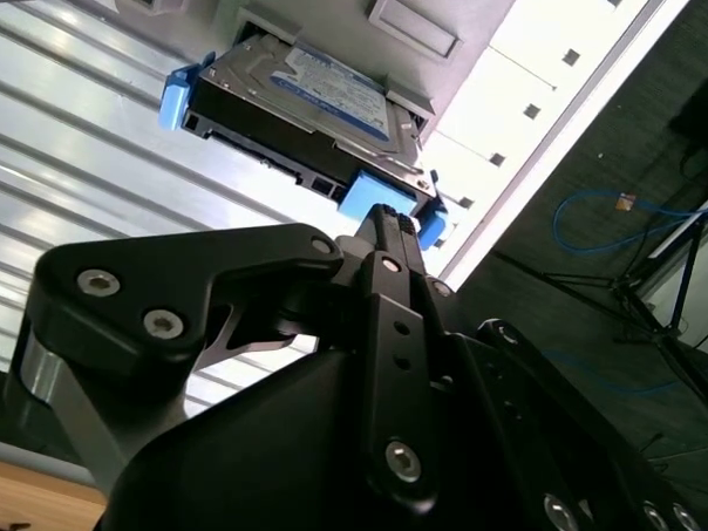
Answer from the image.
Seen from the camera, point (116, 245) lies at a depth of 8 centimeters.
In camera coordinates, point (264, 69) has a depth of 20 centimeters.
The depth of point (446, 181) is 35 centimeters.
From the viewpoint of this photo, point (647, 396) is 161 centimeters away.
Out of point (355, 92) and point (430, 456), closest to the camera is point (430, 456).
